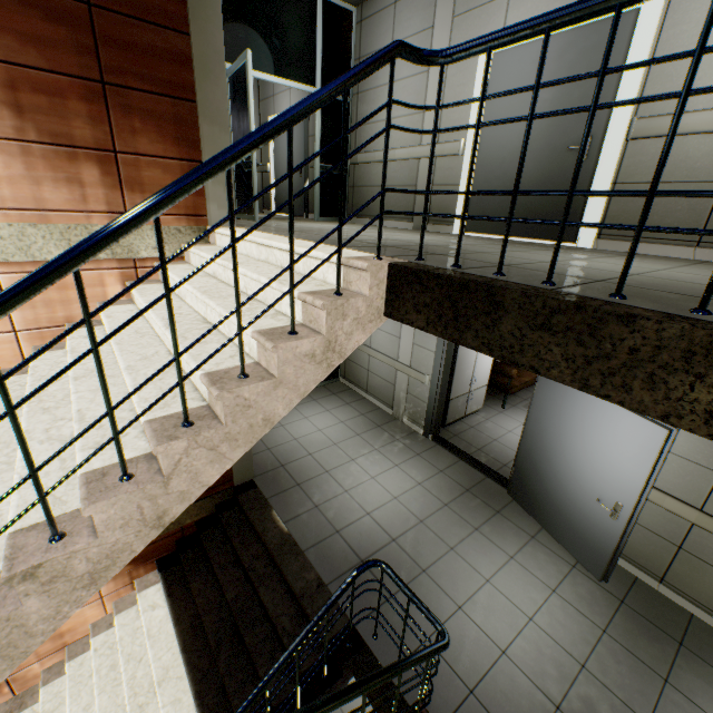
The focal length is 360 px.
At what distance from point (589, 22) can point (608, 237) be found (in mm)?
2080

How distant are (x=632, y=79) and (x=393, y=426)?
5.53 metres

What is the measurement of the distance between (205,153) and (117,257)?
1333 millimetres

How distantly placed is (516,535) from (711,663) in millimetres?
1872

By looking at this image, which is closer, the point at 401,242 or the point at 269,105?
the point at 401,242

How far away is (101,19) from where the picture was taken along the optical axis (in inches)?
111

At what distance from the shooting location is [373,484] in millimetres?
5301

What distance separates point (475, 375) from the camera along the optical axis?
267 inches

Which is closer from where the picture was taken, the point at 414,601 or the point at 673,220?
the point at 414,601

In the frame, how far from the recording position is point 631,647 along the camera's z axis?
3.44 metres

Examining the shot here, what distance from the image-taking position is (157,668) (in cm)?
380

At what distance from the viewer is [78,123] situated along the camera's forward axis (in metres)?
2.94

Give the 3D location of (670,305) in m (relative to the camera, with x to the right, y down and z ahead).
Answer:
(1.11, -0.18, 1.27)

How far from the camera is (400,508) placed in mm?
4891

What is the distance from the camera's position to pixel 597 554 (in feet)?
13.1

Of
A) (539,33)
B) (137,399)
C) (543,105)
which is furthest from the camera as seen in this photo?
(543,105)

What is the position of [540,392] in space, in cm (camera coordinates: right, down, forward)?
(233, 46, 451)

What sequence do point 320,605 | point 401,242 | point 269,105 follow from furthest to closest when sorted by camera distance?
point 269,105, point 320,605, point 401,242

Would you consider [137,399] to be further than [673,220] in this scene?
No

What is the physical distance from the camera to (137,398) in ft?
5.99

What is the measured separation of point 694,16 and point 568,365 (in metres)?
3.91

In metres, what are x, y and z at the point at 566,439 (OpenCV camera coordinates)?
(2.49, 0.98, 4.23)

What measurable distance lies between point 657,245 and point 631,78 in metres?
1.58
